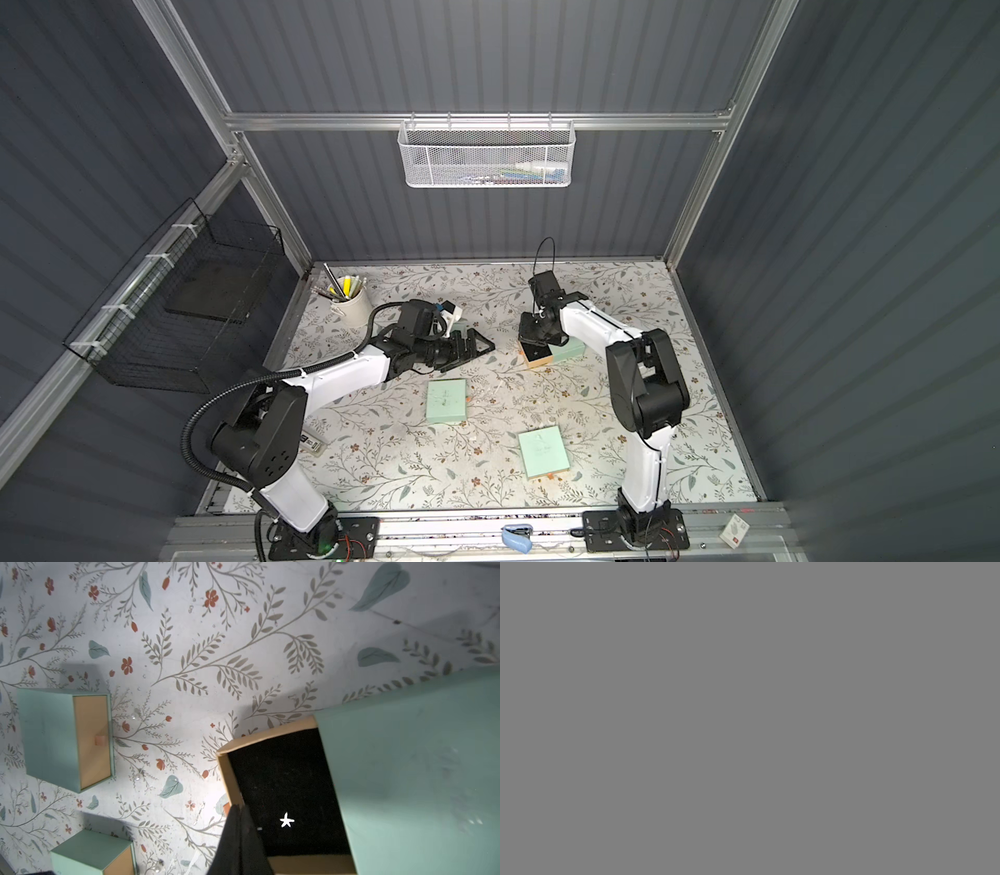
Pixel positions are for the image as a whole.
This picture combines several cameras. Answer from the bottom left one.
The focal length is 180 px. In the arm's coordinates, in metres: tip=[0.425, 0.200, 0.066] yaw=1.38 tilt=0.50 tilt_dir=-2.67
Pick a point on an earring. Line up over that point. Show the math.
Earring: at (287, 820)
Going straight down, the gripper lands at: (258, 786)
Gap right in the image ≈ 0.021 m
Gap up in the image ≈ -0.020 m
Image right, in the arm's axes = (cos(yaw), sin(yaw)) = (cos(1.38), sin(1.38)) = (0.190, 0.982)
Image up, in the arm's axes = (-sin(yaw), cos(yaw)) = (-0.982, 0.190)
Move = gap right * image right + gap up * image up = 0.021 * (0.190, 0.982) + (-0.020) * (-0.982, 0.190) = (0.024, 0.017) m
Goal = tip + move = (0.425, 0.200) + (0.024, 0.017) = (0.449, 0.217) m
Distance to move = sqrt(0.024^2 + 0.017^2) = 0.029 m
Lined up before moving (within 0.02 m)? 0.029 >= 0.02, so no
